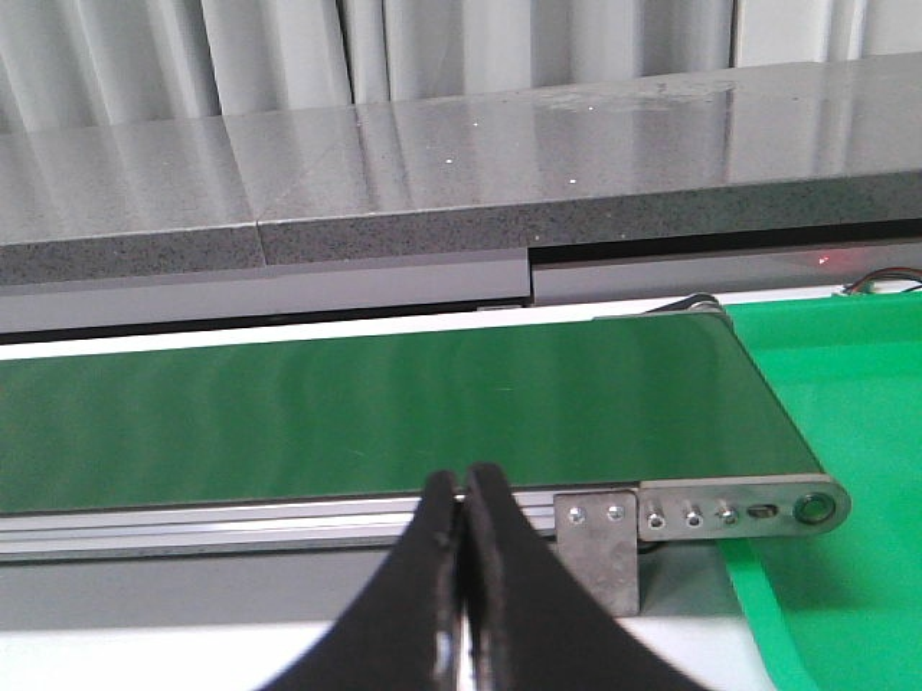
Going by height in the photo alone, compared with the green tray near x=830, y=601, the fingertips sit higher.
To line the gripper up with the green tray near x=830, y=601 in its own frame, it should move 159mm right and 150mm down.
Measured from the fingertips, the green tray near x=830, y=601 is 268mm away.
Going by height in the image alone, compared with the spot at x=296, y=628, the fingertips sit higher.
